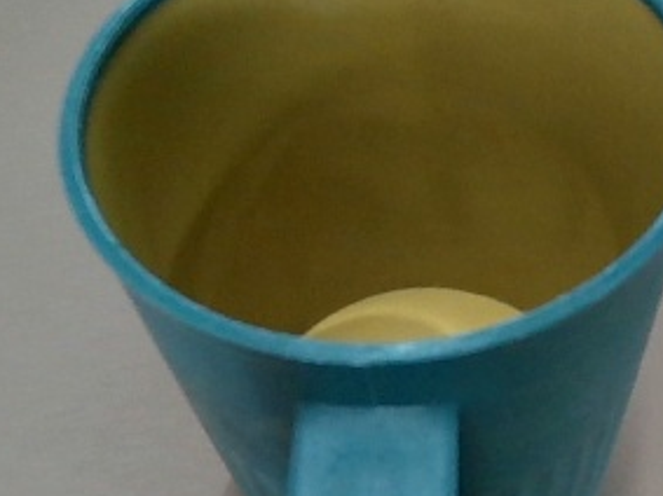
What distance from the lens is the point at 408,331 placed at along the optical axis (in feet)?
0.593

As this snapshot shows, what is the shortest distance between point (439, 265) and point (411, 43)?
52 millimetres

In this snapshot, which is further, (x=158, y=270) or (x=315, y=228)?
(x=315, y=228)

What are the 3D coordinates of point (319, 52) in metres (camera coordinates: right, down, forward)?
(-0.001, -0.029, 0.141)

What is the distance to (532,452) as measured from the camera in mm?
111

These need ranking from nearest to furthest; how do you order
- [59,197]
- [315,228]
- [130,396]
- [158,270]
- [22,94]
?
[158,270] → [315,228] → [130,396] → [59,197] → [22,94]

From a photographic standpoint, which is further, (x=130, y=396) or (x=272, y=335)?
(x=130, y=396)

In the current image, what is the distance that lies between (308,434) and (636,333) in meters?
0.043

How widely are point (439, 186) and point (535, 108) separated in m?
0.027

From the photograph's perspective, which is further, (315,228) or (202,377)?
(315,228)

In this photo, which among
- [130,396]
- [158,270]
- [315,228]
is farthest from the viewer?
[130,396]

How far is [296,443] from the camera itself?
9.4 centimetres

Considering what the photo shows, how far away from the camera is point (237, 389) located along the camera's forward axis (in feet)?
0.328

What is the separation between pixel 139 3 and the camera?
122mm

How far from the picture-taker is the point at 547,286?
16.6cm

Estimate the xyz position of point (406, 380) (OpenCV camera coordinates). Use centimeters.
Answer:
(0.8, 1.3, 9.0)

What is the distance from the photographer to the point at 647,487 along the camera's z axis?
0.197m

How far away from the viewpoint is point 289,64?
0.141m

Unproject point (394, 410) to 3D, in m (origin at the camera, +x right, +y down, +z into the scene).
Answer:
(0.007, 0.017, 0.094)

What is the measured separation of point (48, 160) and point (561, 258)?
5.41 inches

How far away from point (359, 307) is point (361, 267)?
0.035 ft

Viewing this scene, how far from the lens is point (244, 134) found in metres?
0.145

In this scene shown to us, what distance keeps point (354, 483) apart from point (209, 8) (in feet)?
0.233
